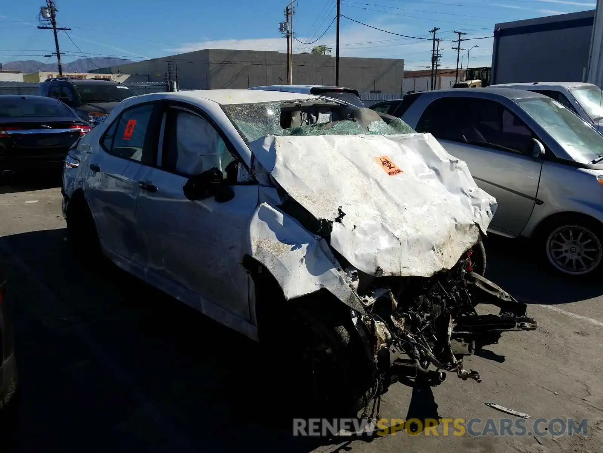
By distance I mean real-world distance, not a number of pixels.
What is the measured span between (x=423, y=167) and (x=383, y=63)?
62662 millimetres

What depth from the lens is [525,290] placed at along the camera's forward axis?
492cm

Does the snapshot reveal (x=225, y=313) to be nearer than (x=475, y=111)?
Yes

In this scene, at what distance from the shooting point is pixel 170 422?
2986 millimetres

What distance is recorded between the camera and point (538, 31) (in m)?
21.1

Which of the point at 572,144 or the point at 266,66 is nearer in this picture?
the point at 572,144

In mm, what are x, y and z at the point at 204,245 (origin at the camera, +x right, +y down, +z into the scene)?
(-643, 124, 3322)

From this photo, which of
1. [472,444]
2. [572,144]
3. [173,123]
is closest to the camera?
[472,444]

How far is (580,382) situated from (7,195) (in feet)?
30.5

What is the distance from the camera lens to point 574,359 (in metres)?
3.71

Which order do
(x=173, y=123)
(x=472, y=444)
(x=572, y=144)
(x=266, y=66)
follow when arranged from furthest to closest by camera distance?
(x=266, y=66)
(x=572, y=144)
(x=173, y=123)
(x=472, y=444)

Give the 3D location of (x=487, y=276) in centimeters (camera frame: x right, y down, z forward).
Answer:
(195, 53, 525)

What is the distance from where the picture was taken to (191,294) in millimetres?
3580

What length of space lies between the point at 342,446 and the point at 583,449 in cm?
133

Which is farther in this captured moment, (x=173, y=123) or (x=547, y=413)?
(x=173, y=123)

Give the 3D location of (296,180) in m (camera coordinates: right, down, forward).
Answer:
(-0.03, -0.27, 2.95)

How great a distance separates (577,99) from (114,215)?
7.68 m

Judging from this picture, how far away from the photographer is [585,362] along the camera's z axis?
3.67 meters

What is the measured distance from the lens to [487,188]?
18.7 ft

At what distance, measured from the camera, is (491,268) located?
5.49 metres

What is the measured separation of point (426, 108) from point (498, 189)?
1.54 m

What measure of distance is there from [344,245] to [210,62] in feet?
174

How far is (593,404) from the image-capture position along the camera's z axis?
3.17 m
